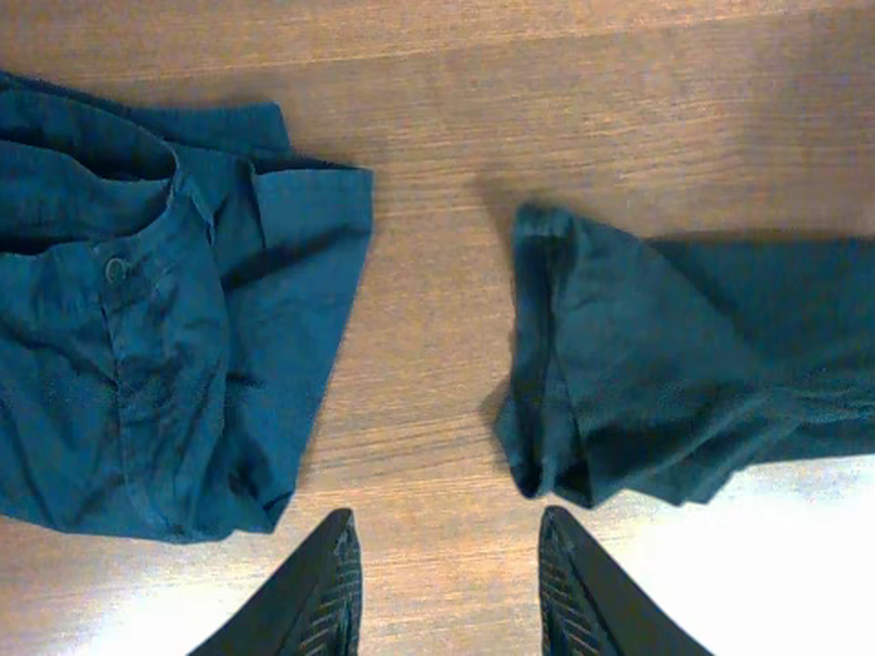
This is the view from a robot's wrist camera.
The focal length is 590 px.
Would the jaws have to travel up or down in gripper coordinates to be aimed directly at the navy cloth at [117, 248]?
down
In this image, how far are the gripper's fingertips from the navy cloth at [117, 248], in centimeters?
30.7
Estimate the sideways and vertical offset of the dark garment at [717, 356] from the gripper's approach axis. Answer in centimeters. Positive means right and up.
16.6, -10.7
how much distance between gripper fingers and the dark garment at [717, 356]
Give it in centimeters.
32.4
